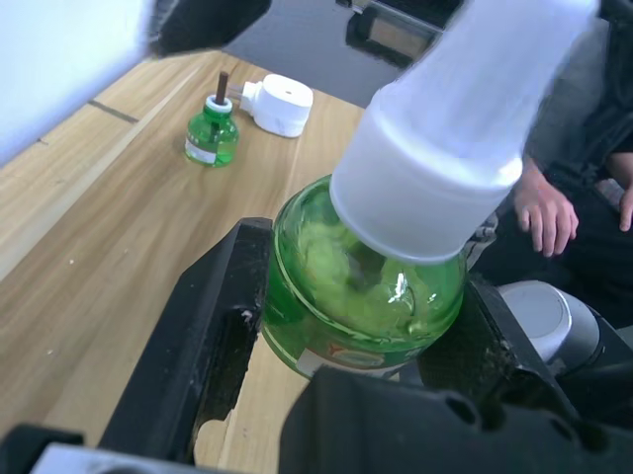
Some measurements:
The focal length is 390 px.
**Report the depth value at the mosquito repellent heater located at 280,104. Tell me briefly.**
Looks like 15.7 inches.

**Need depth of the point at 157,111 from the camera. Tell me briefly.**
Roughly 14.9 inches from the viewpoint.

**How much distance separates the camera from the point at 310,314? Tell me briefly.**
Estimated at 2.7 inches.

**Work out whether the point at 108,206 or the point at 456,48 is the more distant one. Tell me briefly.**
Farther: the point at 108,206

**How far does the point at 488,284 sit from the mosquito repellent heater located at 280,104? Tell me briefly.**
About 14.1 inches apart.

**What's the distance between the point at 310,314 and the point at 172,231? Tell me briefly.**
approx 10.0 inches

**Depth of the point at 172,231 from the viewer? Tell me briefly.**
About 11.7 inches from the camera.

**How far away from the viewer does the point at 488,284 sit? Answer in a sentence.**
I'd estimate 3.1 inches.

